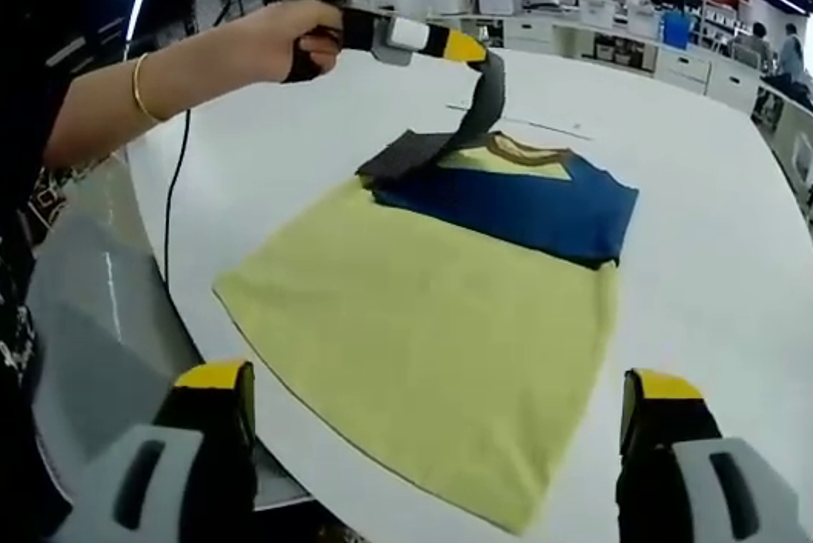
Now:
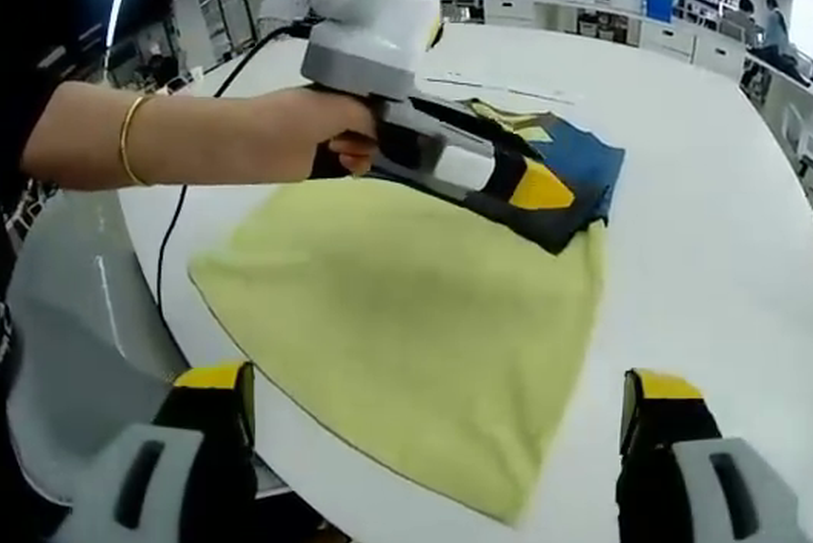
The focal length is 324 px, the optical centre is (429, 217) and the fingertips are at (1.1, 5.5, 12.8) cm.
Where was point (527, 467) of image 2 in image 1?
[535, 481]
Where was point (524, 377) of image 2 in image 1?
[533, 397]
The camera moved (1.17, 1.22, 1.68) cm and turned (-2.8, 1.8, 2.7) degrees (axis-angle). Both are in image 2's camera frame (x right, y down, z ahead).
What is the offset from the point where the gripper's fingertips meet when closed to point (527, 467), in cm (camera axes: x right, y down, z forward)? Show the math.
In image 1: (535, 481)
Lens distortion: too large to triangulate
Depth by eye ≈ 14.1 cm
Right of the camera ≈ 5.7 cm
Down from the camera ≈ 14.5 cm
Offset = (right, down, depth) − fingertips = (5.7, 14.5, 14.1) − (1.1, 5.5, 12.8) = (4.6, 9.0, 1.3) cm
If I closed now, would that point be between the fingertips? no
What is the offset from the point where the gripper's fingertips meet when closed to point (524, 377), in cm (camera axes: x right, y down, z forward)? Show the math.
In image 1: (533, 397)
Lens distortion: too large to triangulate
Depth by eye ≈ 18.2 cm
Right of the camera ≈ 6.0 cm
Down from the camera ≈ 10.1 cm
Offset = (right, down, depth) − fingertips = (6.0, 10.1, 18.2) − (1.1, 5.5, 12.8) = (4.9, 4.6, 5.4) cm
If I closed now, would that point be between the fingertips? no
